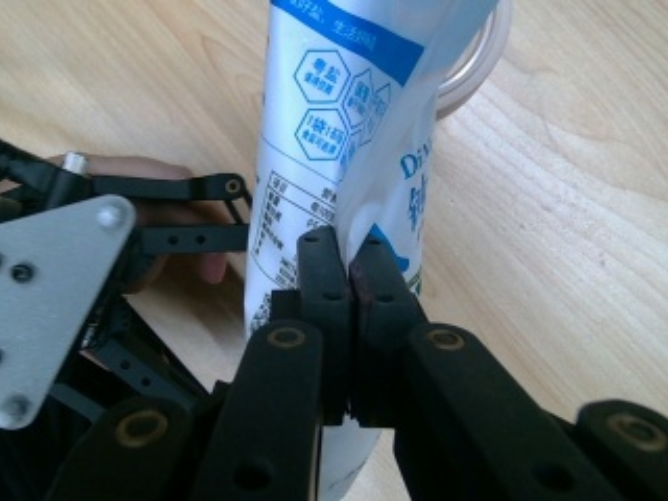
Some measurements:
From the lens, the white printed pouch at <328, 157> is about 0.11m away.
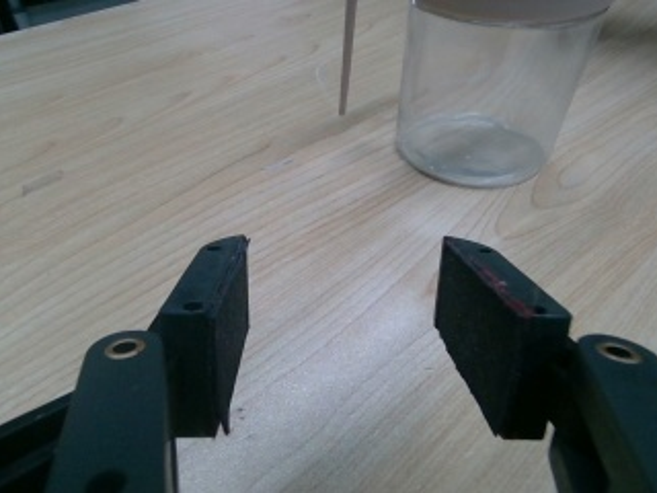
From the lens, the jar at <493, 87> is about 0.19m away.
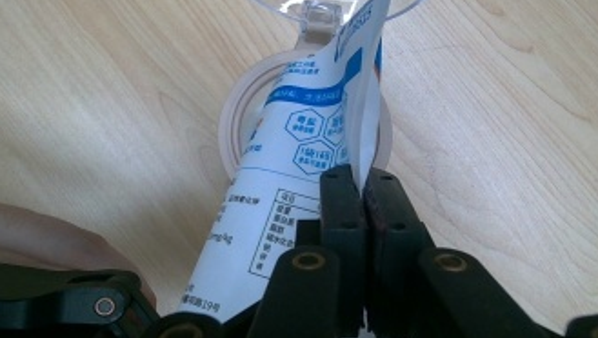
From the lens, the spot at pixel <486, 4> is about 0.28m away.
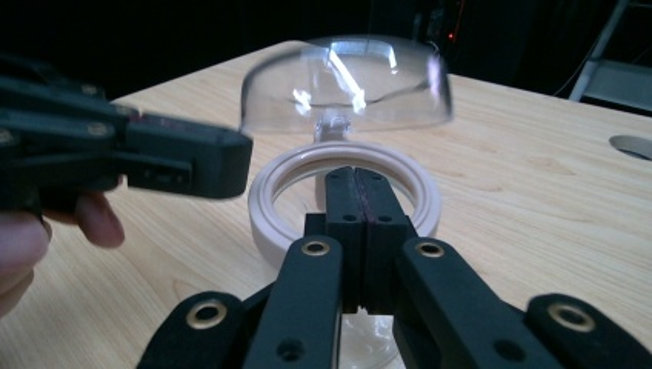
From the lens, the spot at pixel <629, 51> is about 1.23m away.
